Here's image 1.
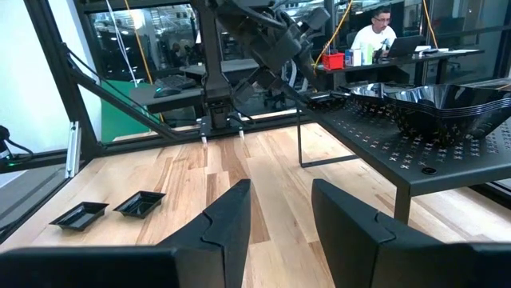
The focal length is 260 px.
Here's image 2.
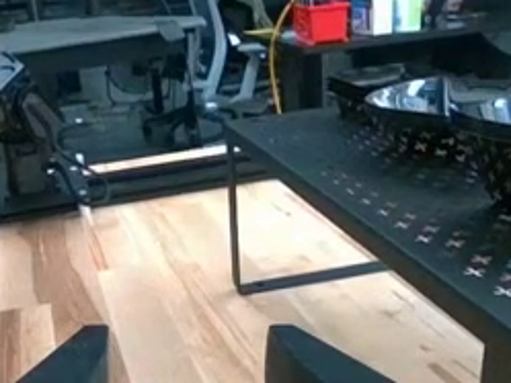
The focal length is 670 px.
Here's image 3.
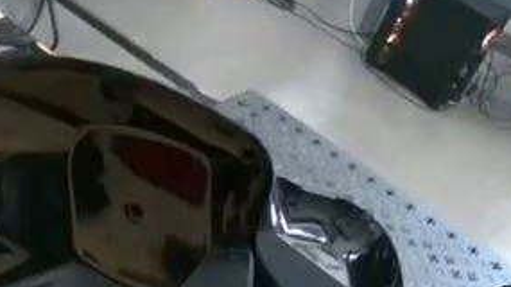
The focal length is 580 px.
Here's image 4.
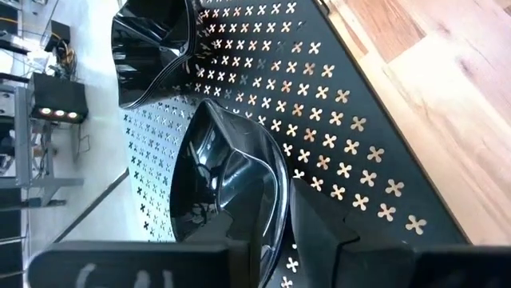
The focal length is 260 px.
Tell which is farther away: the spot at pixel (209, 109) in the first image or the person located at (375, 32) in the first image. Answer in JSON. {"value": "person located at (375, 32) in the first image"}
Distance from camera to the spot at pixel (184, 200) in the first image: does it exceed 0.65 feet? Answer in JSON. {"value": true}
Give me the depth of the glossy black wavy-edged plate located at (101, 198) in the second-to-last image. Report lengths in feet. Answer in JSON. {"value_ft": 0.4}
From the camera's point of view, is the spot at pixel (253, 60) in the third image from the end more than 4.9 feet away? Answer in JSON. {"value": true}
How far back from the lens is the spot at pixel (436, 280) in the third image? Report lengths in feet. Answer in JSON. {"value_ft": 1.2}
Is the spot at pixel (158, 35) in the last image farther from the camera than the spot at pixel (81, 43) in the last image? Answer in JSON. {"value": false}
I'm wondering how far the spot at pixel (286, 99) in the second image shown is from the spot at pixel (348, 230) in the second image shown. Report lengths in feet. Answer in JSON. {"value_ft": 8.6}
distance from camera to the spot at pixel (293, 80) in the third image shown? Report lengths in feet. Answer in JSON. {"value_ft": 8.6}
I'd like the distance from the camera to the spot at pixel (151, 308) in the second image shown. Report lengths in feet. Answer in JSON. {"value_ft": 1.7}
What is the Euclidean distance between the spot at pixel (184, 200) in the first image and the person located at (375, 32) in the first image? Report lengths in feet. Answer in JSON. {"value_ft": 9.1}
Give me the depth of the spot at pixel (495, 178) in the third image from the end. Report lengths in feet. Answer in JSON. {"value_ft": 1.0}
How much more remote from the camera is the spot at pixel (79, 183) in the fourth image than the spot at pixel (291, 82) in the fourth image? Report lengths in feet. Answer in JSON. {"value_ft": 8.7}
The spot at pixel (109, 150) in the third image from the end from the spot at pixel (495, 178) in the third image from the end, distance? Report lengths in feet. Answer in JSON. {"value_ft": 8.0}
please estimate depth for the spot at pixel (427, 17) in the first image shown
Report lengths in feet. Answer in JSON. {"value_ft": 9.7}
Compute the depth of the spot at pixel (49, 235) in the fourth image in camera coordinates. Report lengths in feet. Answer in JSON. {"value_ft": 10.9}
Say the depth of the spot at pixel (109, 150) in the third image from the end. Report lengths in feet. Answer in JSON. {"value_ft": 8.7}
